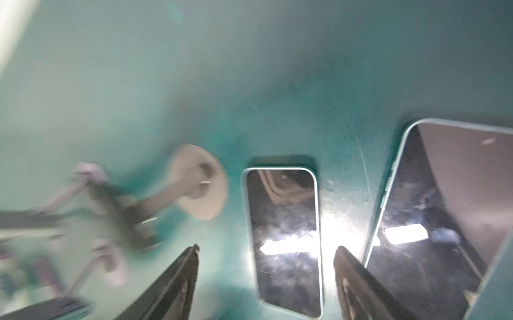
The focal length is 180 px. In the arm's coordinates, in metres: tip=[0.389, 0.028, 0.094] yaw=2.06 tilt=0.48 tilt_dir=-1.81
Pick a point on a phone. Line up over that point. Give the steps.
Phone: pixel (280, 189)
Where the gripper would land: (296, 198)
Error right in the image: about -0.016 m
Error up in the image: about 0.006 m
Image right, in the arm's axes = (cos(yaw), sin(yaw)) = (cos(2.06), sin(2.06)) = (-0.470, 0.883)
Image up, in the arm's axes = (-sin(yaw), cos(yaw)) = (-0.883, -0.470)
Move = error right * image right + error up * image up = -0.016 * (-0.470, 0.883) + 0.006 * (-0.883, -0.470) = (0.002, -0.017) m
New position = tip + move = (0.389, 0.028) + (0.002, -0.017) = (0.391, 0.011) m
Length of the move = sqrt(0.002^2 + (-0.017)^2) = 0.017 m
Lined up already (within 0.02 m)? 0.017 < 0.02, so yes
